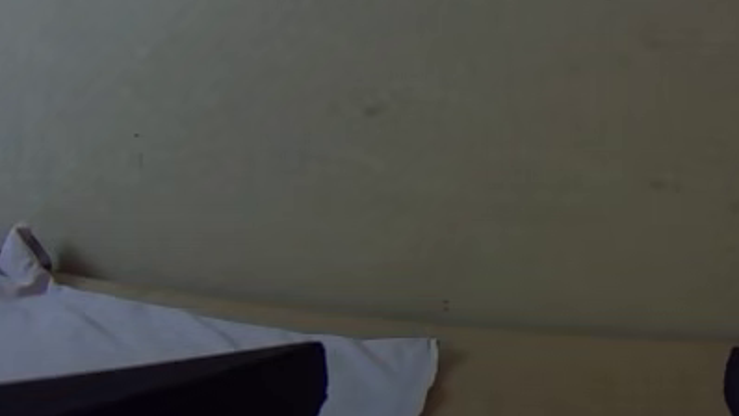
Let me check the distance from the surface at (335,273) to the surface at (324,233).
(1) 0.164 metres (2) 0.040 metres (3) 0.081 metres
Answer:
(2)
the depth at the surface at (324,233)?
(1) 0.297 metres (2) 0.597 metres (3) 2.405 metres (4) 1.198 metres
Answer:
(2)
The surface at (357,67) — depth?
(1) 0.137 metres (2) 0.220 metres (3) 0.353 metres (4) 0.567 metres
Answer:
(4)
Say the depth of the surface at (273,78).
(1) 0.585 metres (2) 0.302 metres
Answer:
(1)
